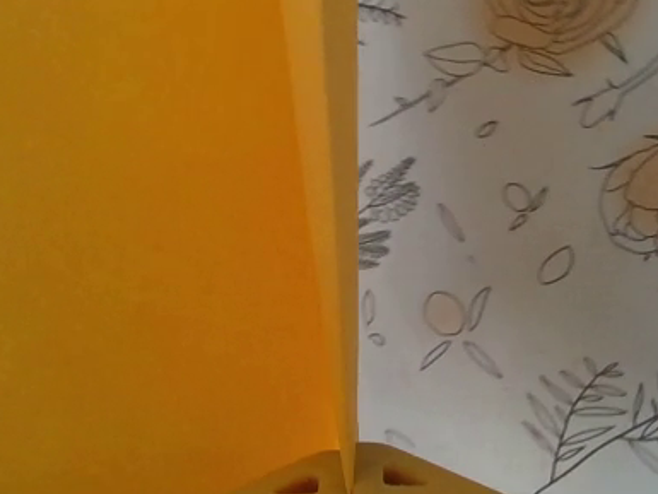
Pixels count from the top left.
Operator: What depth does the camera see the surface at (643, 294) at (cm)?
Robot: Maybe 11.0 cm.
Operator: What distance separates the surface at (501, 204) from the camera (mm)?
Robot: Close to 123 mm.
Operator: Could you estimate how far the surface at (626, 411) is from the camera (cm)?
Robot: I'd say 11.5 cm.
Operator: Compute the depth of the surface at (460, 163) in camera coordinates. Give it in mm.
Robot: Somewhere near 127 mm.
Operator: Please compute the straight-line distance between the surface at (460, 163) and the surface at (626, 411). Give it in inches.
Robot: My estimate is 2.1 in.
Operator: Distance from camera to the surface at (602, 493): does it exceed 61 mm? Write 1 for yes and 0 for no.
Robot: 1
